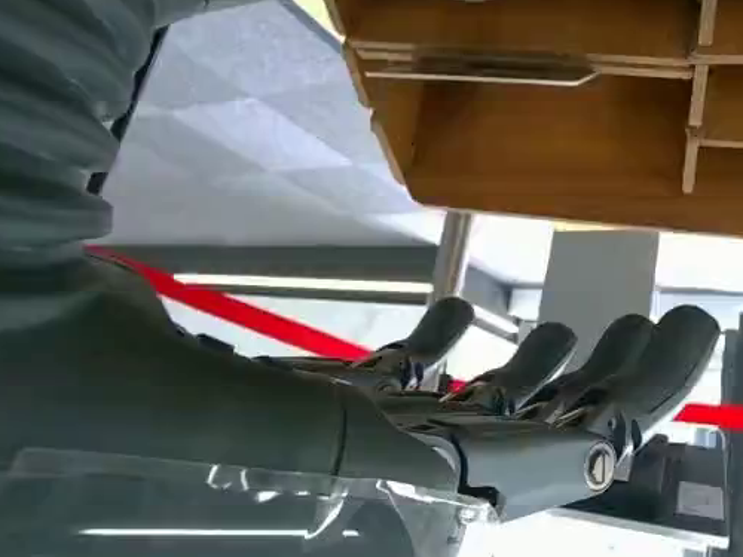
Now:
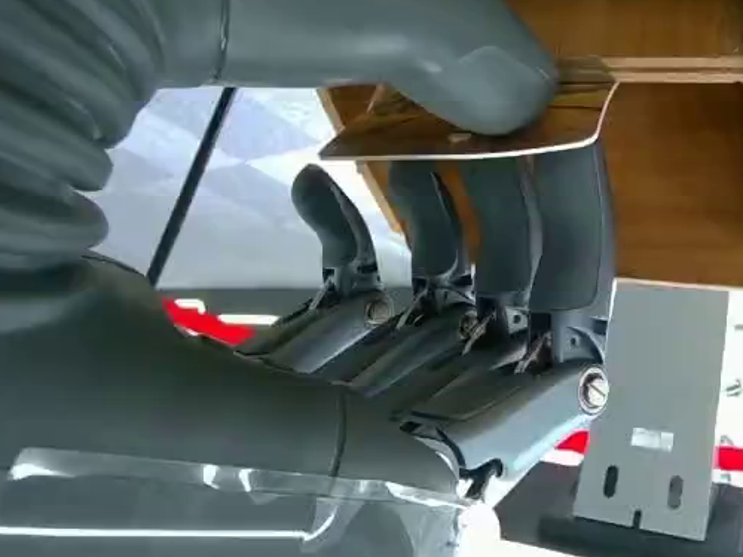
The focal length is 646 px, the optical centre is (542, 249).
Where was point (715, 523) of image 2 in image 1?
[637, 466]
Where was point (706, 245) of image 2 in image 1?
[651, 200]
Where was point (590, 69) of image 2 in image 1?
[572, 62]
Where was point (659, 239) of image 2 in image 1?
[614, 195]
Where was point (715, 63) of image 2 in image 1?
[664, 62]
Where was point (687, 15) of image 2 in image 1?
[644, 26]
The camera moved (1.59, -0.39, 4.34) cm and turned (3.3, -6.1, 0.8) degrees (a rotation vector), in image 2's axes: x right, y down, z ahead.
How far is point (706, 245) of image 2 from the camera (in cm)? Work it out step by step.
Match in image 1: (651, 200)
Lens distortion: small
With the camera's turn undone = (651, 200) rotated by (-3.3, 6.1, -0.8) degrees = (722, 235)
Parallax in x = 722 - 706 = 16 px
Pixels from centre = 722 - 542 = 180 px
Depth = (focal length · move right - pixels from centre · move ahead) / parallax = (646 · 1.59 - 180 · 4.34) / 16 = (1027.14 - 781.2) / 16 = 245.94 / 16 = 15.4 cm
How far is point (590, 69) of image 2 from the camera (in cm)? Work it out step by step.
Match in image 1: (572, 62)
Lens distortion: small
With the camera's turn undone = (572, 62) rotated by (-3.3, 6.1, -0.8) degrees = (638, 99)
Parallax in x = 638 - 590 = 48 px
Pixels from centre = 638 - 542 = 96 px
Depth = (focal length · move right - pixels from centre · move ahead) / parallax = (646 · 1.59 - 96 · 4.34) / 48 = (1027.14 - 416.64) / 48 = 610.5 / 48 = 12.7 cm
